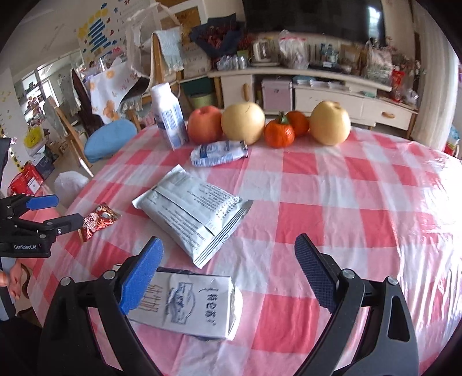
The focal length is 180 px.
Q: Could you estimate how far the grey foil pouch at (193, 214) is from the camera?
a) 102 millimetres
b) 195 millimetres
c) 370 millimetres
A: b
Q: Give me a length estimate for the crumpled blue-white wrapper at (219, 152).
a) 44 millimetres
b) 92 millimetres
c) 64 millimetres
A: b
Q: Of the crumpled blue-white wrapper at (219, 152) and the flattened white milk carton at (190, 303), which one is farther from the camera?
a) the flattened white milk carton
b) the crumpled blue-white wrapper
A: b
